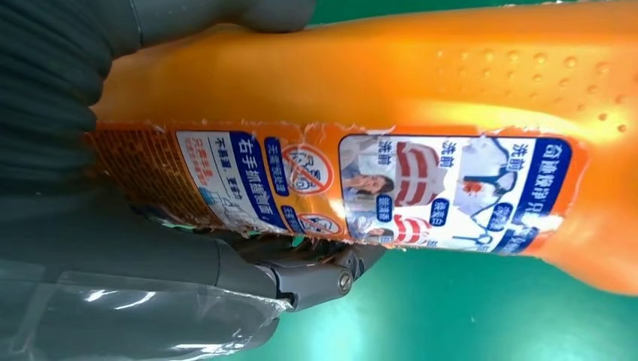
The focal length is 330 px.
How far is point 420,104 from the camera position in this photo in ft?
0.27

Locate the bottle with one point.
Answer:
(421, 113)
